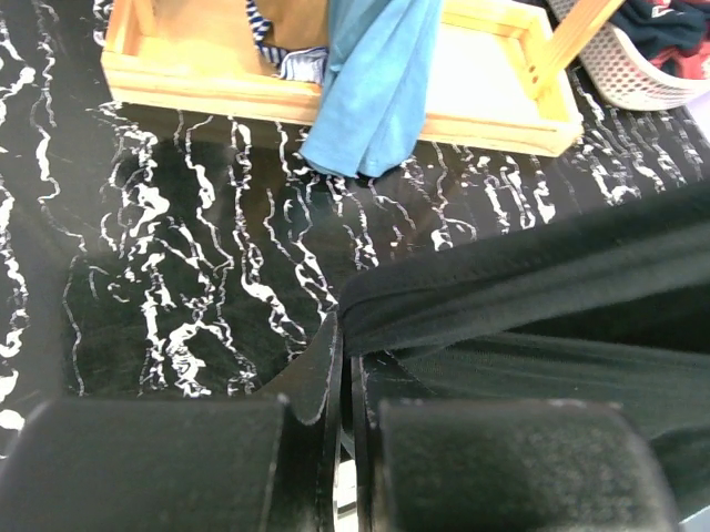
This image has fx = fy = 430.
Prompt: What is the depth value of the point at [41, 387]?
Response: about 34.7 cm

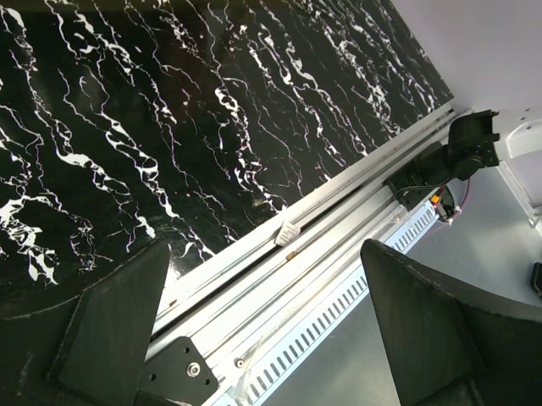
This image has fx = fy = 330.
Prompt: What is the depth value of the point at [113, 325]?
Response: about 9.7 cm

